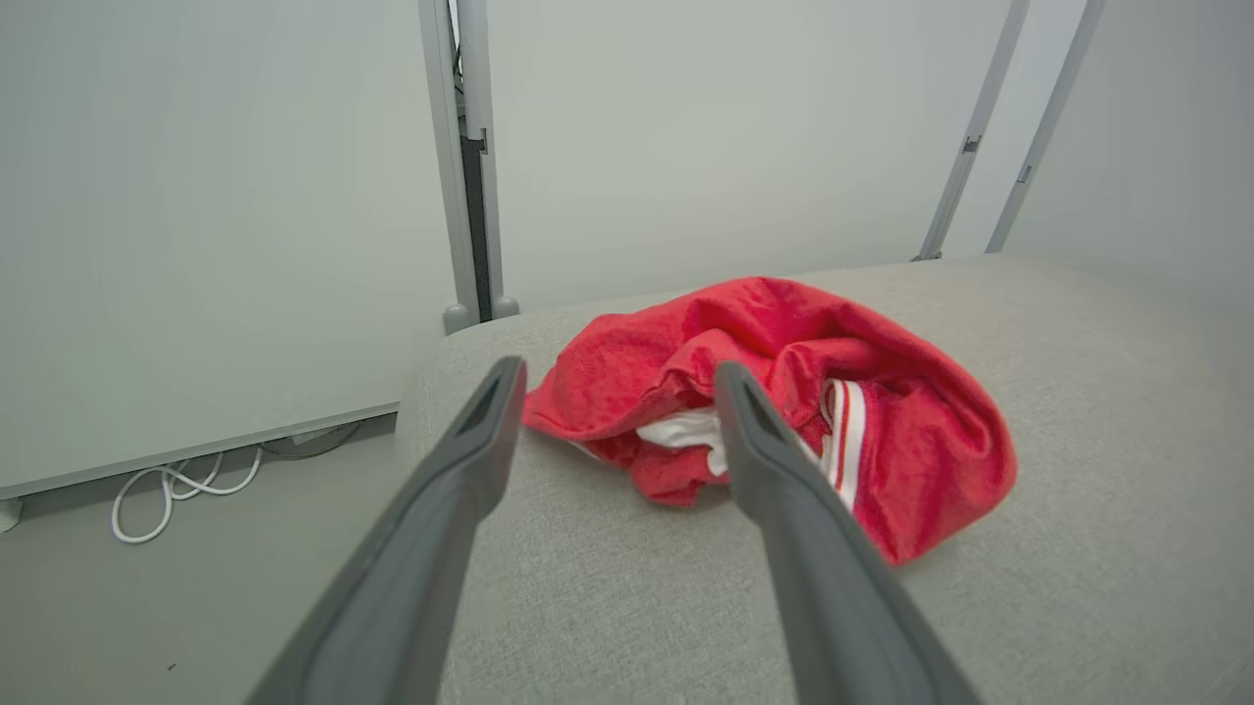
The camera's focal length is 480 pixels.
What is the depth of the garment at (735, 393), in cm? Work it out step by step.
Physical span ≈ 24.9 cm
Edge pixels: (565, 349), (1016, 468)
Apparent span = sqrt((1016 - 565)^2 + (468 - 349)^2) = 466 px
Depth = focal length * physical span / apparent span = 480 * 24.9 / 466 = 25.6 cm
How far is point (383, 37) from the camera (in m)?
0.546
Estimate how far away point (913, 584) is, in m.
0.250
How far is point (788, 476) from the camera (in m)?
0.076
